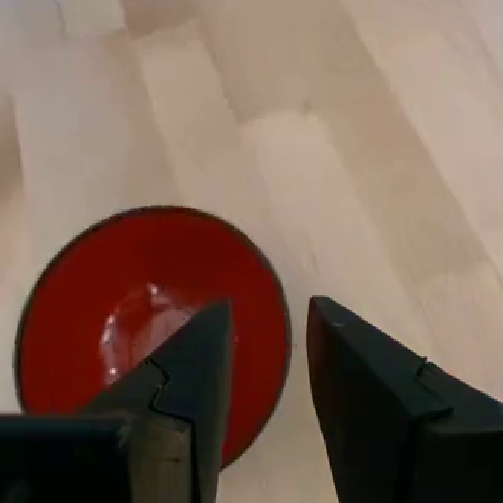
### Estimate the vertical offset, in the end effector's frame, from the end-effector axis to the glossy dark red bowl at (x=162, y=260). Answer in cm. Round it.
Go 3 cm down.

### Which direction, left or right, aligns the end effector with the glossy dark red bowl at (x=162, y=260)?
Should be left.

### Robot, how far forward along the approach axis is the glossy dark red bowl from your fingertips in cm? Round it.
Approx. 11 cm.

